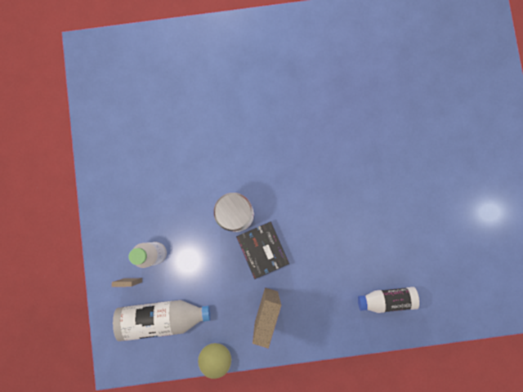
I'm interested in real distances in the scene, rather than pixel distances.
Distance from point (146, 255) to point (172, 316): 14 centimetres
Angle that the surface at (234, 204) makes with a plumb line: 90°
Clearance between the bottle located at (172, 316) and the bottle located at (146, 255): 8 centimetres
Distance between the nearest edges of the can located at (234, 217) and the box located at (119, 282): 20 centimetres
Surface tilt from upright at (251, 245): 90°
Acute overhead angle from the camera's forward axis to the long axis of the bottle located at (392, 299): 88°
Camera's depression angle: 85°
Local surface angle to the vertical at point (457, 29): 90°
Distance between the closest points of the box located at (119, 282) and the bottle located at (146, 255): 3 centimetres
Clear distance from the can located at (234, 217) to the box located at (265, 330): 13 centimetres
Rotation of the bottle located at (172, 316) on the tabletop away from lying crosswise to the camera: 7°
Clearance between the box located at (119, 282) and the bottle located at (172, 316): 4 centimetres
